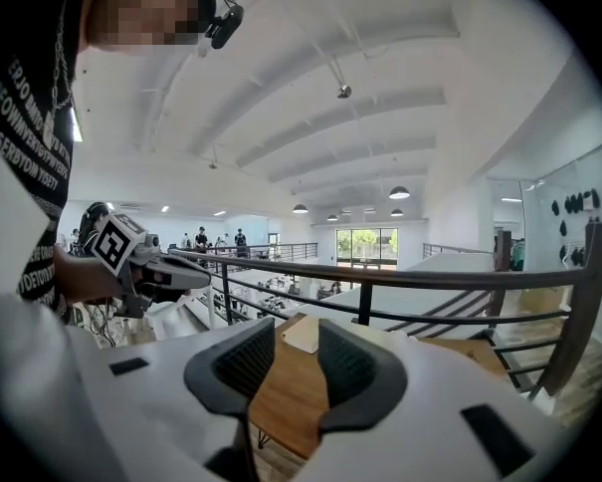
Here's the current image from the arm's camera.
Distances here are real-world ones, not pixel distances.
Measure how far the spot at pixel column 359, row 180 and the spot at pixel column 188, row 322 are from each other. about 6.07 meters
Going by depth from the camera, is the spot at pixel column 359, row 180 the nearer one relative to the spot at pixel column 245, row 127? no
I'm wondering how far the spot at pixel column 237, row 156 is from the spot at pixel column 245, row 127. about 1.36 meters
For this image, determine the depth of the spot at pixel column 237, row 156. about 4.00 meters
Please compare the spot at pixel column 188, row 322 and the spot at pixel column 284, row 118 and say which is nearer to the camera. the spot at pixel column 188, row 322
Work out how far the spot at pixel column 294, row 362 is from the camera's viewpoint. about 0.46 meters
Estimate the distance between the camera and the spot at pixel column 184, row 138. about 2.57 meters
